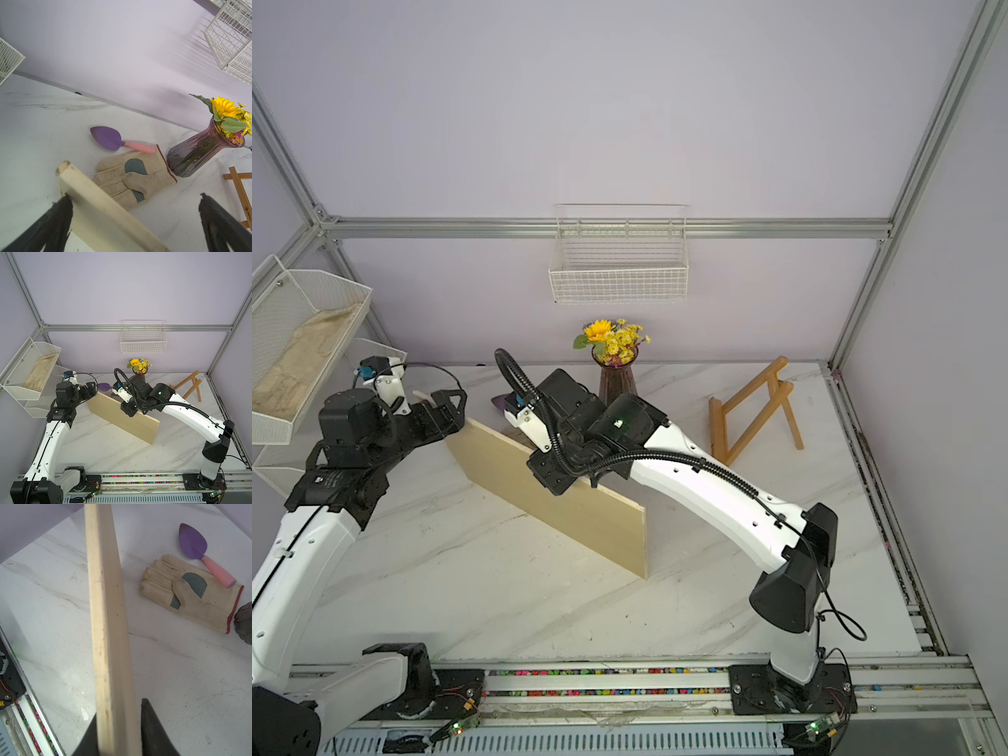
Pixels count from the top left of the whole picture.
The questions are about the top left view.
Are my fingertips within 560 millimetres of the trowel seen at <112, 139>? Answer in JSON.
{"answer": true}
